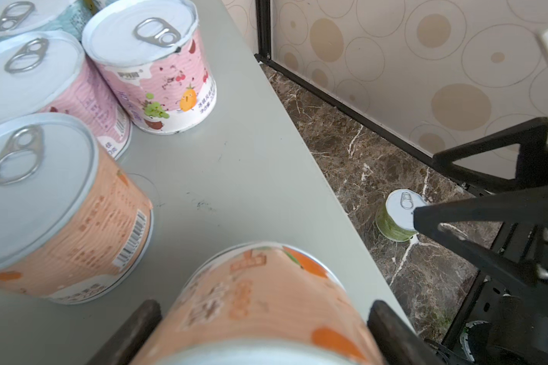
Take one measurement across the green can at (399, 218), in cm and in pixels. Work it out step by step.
Physical size ~ 9.4 cm
Edges: (387, 237), (416, 193)
Size in pixels = sqrt((416 - 387)**2 + (237 - 193)**2) = 53 px
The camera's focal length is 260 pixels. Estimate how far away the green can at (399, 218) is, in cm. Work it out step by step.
Distance from the camera = focal length * physical size / size in pixels = 260 * 9.4 / 53 = 46.1 cm
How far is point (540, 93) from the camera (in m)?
0.431
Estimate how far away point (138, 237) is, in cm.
14.8
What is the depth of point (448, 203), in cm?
16.1
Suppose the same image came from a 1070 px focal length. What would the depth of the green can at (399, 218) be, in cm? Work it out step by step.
Distance from the camera = focal length * physical size / size in pixels = 1070 * 9.4 / 53 = 189.8 cm
